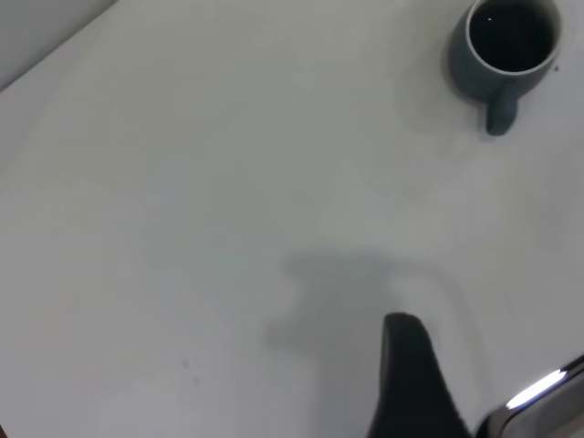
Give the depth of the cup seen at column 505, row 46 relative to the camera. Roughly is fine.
About 55 cm.
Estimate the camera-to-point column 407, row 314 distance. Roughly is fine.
About 57 cm.
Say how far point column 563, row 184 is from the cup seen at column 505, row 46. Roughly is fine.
About 15 cm.
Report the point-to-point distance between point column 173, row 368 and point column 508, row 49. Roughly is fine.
About 47 cm.
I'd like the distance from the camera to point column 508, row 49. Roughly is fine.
About 54 cm.
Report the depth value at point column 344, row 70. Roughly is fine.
About 59 cm.
